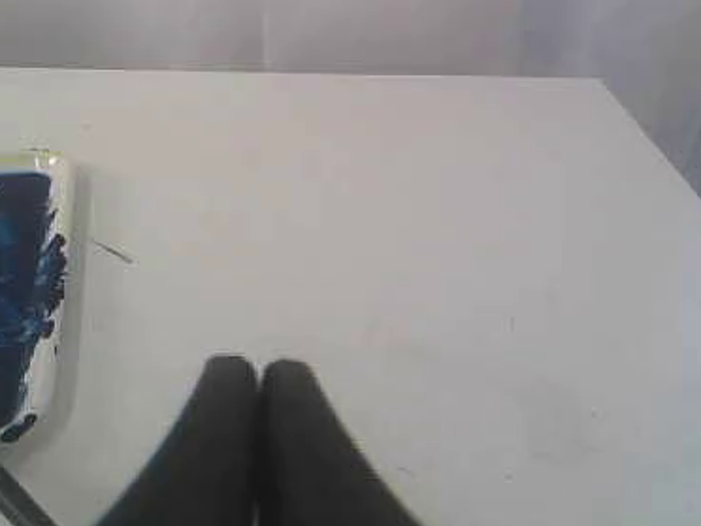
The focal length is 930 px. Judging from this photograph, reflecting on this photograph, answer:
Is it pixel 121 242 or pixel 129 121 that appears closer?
pixel 121 242

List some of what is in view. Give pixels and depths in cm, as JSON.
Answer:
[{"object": "tray", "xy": [49, 327], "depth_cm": 44.8}]

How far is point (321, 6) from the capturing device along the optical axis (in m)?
0.743

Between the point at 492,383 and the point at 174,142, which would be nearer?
the point at 492,383

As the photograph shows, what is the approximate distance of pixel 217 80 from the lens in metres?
0.731

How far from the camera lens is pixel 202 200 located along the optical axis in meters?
0.576

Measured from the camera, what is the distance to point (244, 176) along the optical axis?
0.608 meters

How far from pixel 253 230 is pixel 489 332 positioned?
0.156 meters

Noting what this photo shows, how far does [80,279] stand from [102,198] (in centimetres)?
8.9

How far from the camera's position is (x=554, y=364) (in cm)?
44.9

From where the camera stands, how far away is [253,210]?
569 mm

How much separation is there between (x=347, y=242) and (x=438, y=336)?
98 millimetres

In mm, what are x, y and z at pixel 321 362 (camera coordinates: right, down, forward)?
(-14, 47, 444)

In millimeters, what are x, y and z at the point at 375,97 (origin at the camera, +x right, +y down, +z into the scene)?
(20, -127, 711)

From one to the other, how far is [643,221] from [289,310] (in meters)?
0.219

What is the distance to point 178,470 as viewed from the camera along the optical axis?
90 millimetres

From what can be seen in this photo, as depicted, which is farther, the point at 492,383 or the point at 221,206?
the point at 221,206

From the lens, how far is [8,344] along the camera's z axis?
0.437m
